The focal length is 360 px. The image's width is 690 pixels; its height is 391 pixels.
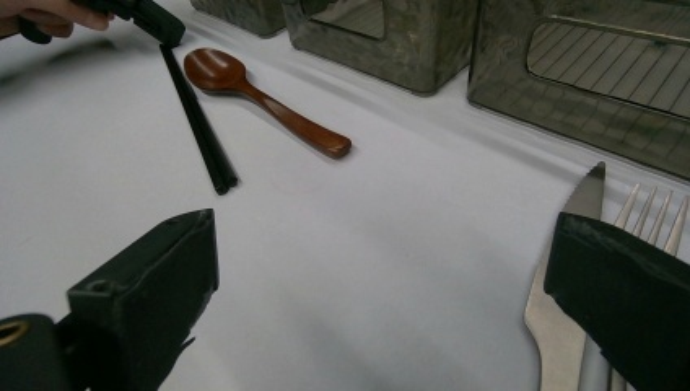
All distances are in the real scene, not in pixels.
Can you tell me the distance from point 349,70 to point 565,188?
0.171 m

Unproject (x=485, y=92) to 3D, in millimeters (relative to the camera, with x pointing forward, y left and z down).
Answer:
(213, -85, -62)

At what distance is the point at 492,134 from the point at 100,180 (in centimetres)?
24.8

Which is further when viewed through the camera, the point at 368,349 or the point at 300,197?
the point at 300,197

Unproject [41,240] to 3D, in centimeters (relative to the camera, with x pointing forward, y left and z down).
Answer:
(20.1, 17.4, 2.6)

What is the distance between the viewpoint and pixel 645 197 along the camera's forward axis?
16.4 centimetres

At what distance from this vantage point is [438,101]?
23.2 centimetres

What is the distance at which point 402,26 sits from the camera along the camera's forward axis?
0.702ft

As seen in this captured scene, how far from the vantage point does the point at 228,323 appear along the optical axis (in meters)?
0.152

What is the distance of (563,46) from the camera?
0.235 m

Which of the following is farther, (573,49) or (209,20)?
(209,20)

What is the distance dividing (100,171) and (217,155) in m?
0.085

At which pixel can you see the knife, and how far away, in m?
(554, 331), 0.129 m

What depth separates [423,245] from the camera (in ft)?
0.535

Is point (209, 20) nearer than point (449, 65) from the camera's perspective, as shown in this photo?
No

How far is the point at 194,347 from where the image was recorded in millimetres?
147

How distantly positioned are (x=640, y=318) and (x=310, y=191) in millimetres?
152

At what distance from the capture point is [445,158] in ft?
0.647
